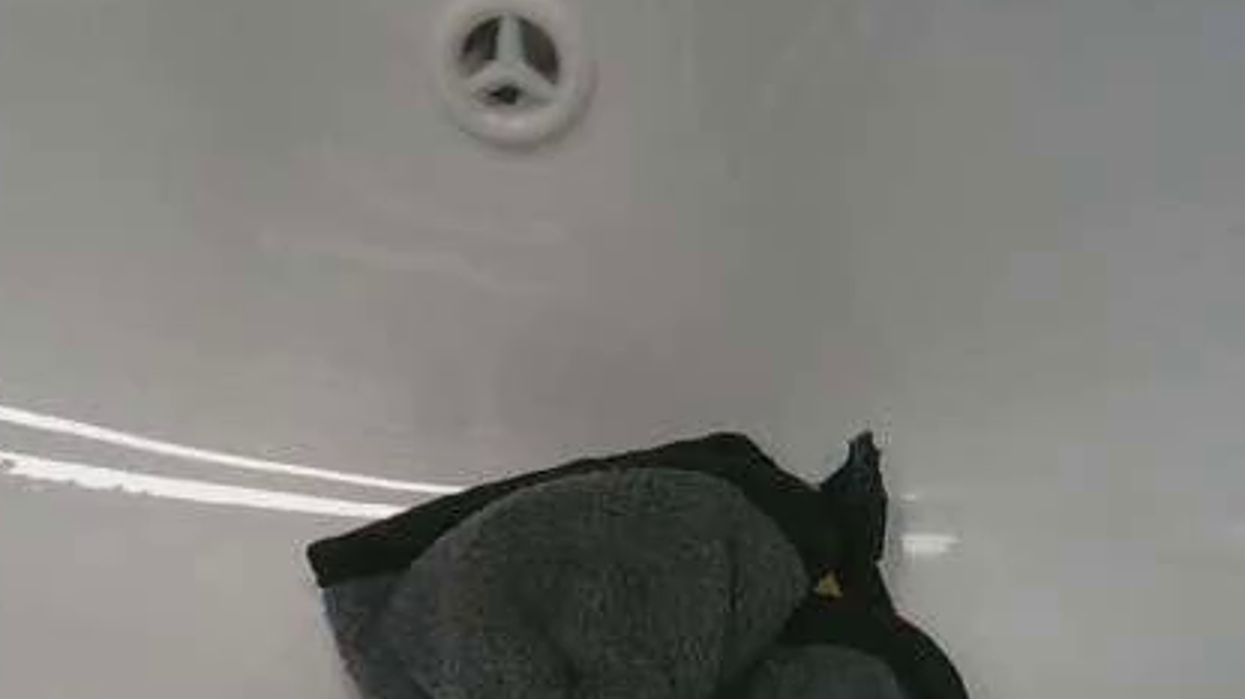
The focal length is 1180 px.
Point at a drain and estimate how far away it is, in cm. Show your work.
Location: (514, 70)
Endpoints: (439, 67), (589, 67)
Size in pixels = 589 − 439 = 150 px
Real size ≈ 2.6 cm
Distance from the camera = focal length × real size ÷ size in pixels = 1180 × 2.6 ÷ 150 = 20.5 cm
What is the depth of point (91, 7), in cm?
21.3
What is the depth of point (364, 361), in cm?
23.8
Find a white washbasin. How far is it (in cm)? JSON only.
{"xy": [46, 253], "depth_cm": 24.5}
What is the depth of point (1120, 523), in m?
0.205
